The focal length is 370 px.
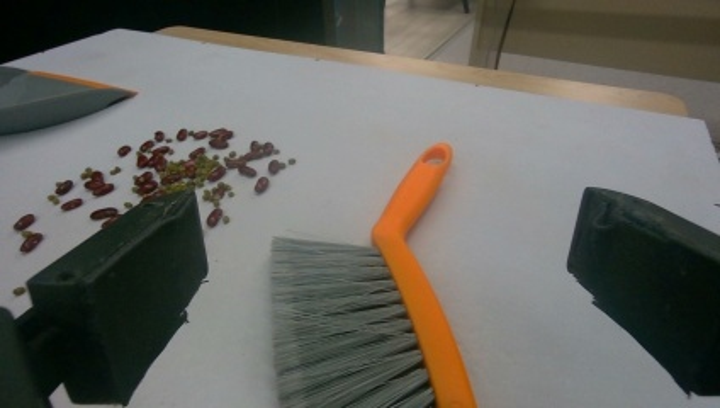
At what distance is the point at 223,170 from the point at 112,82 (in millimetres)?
274

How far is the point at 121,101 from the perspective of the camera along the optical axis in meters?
0.400

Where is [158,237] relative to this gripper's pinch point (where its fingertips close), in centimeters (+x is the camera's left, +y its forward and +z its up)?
(4.7, -4.3, 0.0)

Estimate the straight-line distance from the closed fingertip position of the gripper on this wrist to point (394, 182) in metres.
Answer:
0.163

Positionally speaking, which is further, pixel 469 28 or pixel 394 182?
pixel 469 28

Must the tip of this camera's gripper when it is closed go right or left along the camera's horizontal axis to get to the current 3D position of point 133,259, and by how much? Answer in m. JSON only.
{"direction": "left", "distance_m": 0.047}

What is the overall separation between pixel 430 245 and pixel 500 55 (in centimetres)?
144.6

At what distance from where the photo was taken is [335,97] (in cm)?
38.5

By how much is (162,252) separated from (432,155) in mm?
233

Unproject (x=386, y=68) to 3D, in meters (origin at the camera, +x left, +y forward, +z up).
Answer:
(-0.035, 0.485, 0.177)

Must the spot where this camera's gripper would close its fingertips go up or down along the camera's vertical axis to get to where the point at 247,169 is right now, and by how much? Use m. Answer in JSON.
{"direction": "up", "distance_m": 0.033}

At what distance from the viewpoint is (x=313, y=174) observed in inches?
11.19

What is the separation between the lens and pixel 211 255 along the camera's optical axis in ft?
0.735

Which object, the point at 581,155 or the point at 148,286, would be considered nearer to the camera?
the point at 148,286

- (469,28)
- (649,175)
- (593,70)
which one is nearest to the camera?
(649,175)

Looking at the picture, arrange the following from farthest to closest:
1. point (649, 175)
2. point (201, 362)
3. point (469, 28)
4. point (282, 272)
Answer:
point (469, 28) → point (649, 175) → point (282, 272) → point (201, 362)

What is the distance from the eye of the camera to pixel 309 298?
0.633 feet

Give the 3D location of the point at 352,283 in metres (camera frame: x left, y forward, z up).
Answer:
(0.004, 0.197, -0.042)

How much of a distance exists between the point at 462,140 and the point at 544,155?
6.5cm

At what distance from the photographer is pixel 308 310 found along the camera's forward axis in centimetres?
18.8

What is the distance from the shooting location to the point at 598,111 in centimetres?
34.4

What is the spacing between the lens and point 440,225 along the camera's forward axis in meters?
0.238

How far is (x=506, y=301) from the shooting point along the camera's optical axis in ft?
0.631

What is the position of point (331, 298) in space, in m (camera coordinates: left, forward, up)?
(0.014, 0.192, -0.049)

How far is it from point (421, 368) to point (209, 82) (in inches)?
15.70

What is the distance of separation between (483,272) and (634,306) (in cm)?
14.4

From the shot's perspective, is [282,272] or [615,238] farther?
[282,272]
